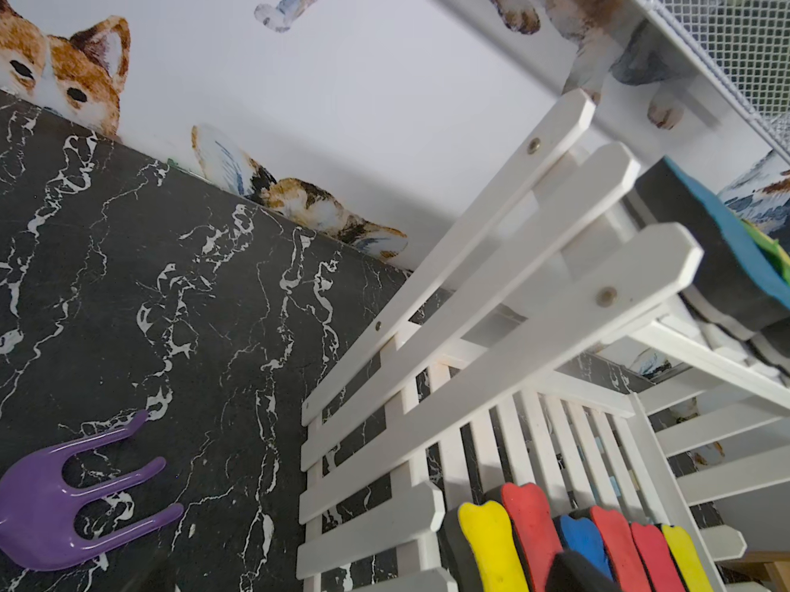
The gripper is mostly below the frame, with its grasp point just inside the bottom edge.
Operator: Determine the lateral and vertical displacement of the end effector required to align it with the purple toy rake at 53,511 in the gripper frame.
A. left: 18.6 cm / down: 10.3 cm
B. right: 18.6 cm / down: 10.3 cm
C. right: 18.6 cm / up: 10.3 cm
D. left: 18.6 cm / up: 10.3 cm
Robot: A
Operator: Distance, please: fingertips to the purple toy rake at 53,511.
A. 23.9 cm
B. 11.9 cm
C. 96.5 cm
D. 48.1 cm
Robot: A
